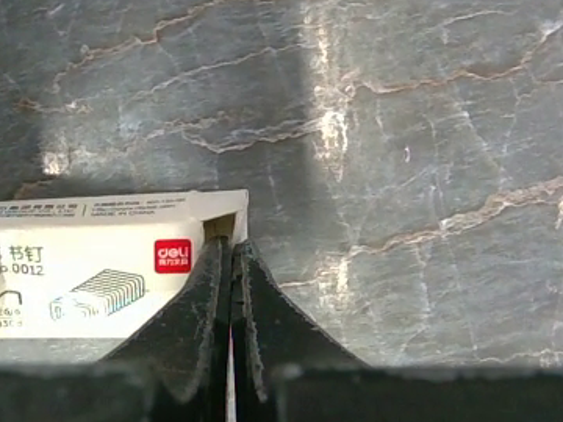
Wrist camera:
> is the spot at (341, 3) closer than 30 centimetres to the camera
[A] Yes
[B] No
A
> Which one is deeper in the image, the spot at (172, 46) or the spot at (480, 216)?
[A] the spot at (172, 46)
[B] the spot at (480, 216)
B
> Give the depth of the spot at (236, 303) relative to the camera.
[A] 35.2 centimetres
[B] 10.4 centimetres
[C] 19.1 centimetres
B
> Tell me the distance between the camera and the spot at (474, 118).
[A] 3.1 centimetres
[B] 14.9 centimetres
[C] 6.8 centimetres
B
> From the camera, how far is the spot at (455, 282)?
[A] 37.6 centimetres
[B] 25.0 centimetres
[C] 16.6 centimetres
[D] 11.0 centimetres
C
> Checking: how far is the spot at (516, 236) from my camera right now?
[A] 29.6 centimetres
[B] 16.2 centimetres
B
